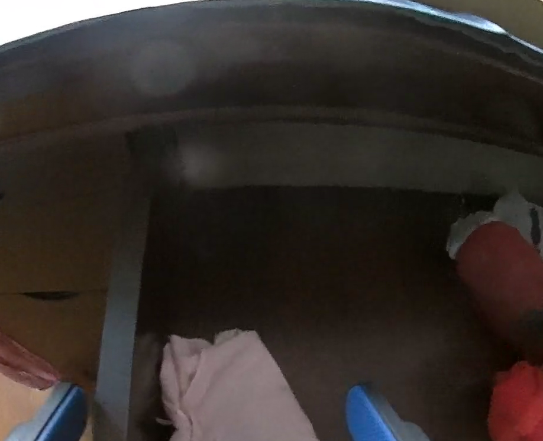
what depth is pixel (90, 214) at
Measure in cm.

24.6

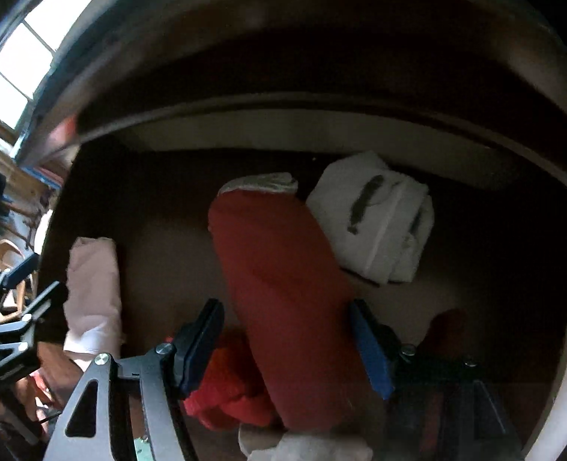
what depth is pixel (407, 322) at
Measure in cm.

12.1

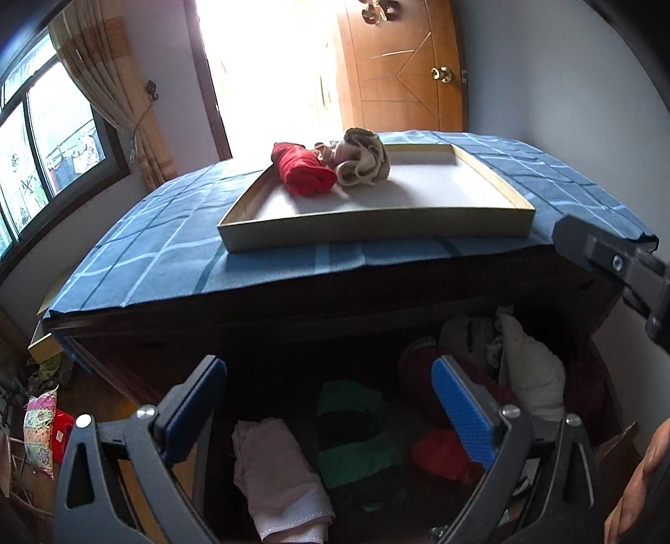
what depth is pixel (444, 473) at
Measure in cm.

15.9

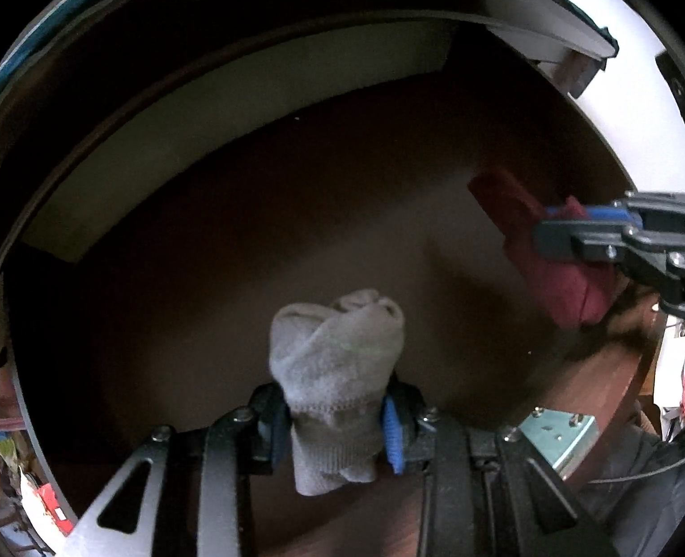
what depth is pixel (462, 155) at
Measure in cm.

19.4

